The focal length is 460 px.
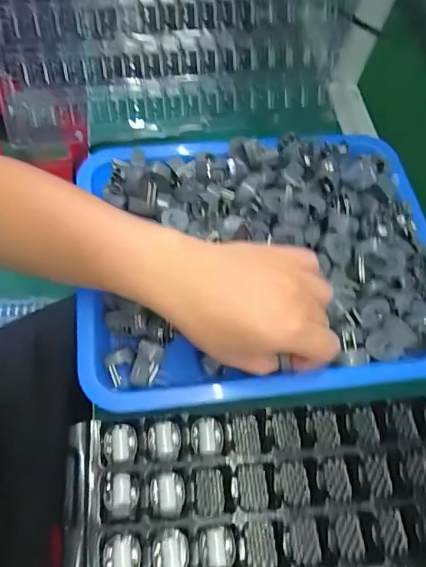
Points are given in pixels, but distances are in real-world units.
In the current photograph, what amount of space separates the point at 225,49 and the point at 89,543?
0.471 meters

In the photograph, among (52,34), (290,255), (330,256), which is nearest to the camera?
(290,255)

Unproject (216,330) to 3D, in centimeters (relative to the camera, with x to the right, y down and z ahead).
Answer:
(0.2, 3.1, 31.6)

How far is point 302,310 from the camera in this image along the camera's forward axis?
1.026 ft

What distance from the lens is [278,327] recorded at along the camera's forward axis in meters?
0.303

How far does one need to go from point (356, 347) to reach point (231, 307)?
140mm

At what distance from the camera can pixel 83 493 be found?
0.324m

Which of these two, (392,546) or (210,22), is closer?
(392,546)

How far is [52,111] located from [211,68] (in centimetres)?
18.3

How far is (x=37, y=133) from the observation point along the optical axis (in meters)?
0.504

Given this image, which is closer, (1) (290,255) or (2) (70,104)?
(1) (290,255)

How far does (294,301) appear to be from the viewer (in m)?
0.307

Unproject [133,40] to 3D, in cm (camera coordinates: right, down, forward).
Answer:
(-8.4, -25.6, 46.8)

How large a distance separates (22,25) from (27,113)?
0.088m

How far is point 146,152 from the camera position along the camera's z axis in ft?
1.524

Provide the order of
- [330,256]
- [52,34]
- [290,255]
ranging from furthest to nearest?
1. [52,34]
2. [330,256]
3. [290,255]

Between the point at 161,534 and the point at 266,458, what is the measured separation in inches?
3.53

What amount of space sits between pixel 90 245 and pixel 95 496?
178 mm

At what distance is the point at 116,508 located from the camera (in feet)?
1.068

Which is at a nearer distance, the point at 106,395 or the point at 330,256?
the point at 106,395

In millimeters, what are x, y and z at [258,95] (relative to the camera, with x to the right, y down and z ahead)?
(51, -209, 501)

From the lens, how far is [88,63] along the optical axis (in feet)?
1.533

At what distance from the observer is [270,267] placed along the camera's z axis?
317 mm
